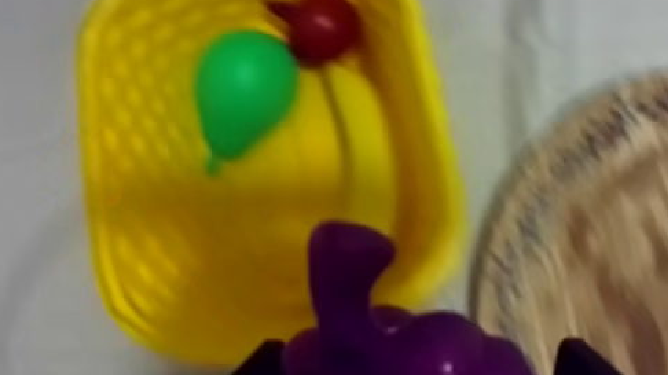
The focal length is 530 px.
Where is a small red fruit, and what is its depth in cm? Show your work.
Pixel: (323, 25)
Edges: (287, 37), (354, 7)
Span in pixels = sqrt((354 - 287)**2 + (37 - 7)**2) = 73 px
Actual span ~ 4.9 cm
Depth = focal length * actual span / span in pixels = 530 * 4.9 / 73 = 35.6 cm
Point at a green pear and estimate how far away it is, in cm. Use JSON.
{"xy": [243, 83], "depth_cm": 31.9}
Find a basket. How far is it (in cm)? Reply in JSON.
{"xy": [264, 249], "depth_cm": 35.1}
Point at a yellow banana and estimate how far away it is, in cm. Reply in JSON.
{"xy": [345, 139], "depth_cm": 35.4}
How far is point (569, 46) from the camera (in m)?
0.368
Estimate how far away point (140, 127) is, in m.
0.307
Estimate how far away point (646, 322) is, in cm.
34.6
